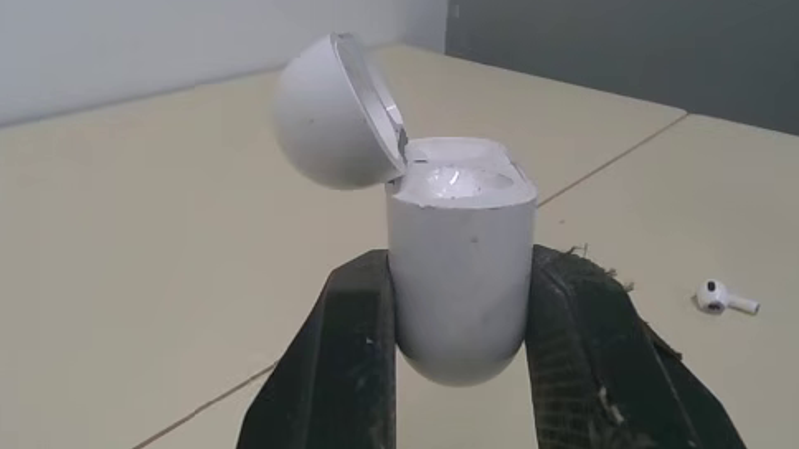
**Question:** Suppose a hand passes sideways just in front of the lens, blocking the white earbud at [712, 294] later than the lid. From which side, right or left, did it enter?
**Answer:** left

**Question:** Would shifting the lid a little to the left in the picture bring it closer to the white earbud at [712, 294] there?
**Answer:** no

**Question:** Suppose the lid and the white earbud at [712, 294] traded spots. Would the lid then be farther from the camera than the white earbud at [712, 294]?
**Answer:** yes

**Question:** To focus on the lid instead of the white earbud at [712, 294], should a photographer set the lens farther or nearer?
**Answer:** nearer

